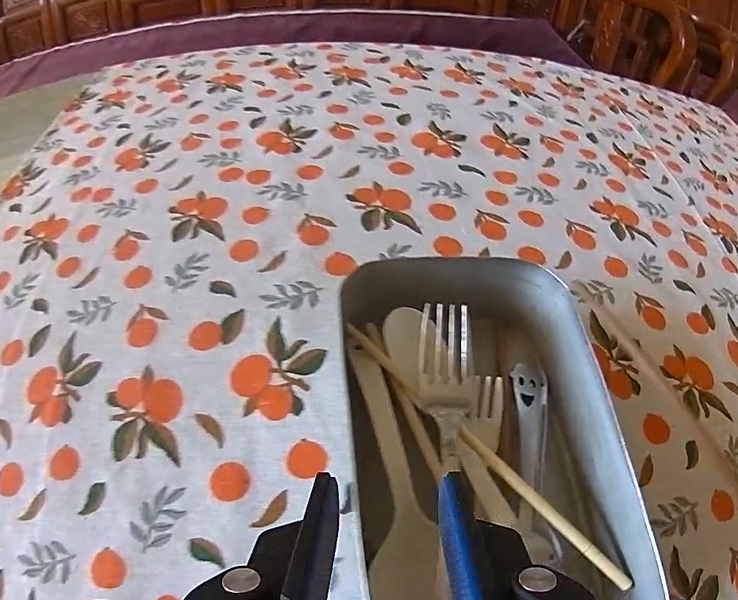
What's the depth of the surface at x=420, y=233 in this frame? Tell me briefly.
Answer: Roughly 34.8 cm from the viewpoint.
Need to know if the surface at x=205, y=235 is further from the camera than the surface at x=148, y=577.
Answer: Yes
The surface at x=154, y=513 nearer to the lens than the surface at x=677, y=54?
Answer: Yes
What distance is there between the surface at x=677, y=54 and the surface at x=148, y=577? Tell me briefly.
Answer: Somewhere around 98.4 cm.
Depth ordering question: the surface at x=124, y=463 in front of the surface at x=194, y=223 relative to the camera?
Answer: Yes
